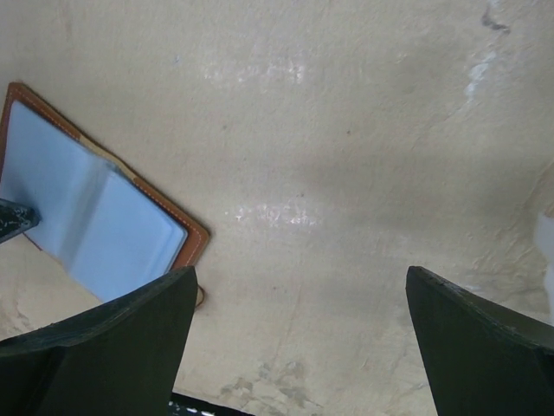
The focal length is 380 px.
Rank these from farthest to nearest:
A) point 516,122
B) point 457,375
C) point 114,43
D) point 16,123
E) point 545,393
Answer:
point 16,123, point 114,43, point 516,122, point 457,375, point 545,393

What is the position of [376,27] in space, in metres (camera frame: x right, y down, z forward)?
(0.045, -0.082, 0.167)

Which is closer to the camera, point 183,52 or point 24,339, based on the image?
point 24,339

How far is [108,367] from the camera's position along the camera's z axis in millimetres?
84

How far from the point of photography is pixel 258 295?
0.236 metres

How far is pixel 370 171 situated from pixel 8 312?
328 mm

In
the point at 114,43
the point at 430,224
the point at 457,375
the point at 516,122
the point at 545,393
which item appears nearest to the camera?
the point at 545,393

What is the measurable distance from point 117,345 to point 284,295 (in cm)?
15.0

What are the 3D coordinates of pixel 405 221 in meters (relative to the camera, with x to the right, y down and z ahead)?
(0.066, 0.007, 0.189)

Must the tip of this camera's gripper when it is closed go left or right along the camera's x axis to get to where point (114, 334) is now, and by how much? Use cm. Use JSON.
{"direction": "left", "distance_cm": 4.5}

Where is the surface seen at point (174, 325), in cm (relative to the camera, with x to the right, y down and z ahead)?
(-3.3, 3.8, 12.4)

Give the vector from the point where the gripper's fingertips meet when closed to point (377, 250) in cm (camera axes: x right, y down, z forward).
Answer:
(4.5, -0.6, 5.2)

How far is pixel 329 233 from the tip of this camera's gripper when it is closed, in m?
0.063

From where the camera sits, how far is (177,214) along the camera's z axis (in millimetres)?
230

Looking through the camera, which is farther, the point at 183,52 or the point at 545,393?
the point at 183,52

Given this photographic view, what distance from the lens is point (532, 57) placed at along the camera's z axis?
14.9cm

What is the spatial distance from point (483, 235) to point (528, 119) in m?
0.057

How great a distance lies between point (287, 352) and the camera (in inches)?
9.52

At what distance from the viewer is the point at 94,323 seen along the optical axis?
87 millimetres

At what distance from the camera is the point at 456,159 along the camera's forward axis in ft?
0.564

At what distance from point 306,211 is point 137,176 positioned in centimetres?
10.9

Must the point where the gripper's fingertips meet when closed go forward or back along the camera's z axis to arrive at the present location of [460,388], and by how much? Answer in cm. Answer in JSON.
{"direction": "back", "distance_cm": 5.5}

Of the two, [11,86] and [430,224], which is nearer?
[430,224]

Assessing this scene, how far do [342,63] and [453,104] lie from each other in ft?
0.179

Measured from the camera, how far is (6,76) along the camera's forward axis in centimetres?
25.0

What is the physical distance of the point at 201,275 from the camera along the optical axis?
246 mm

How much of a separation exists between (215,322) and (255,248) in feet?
0.220
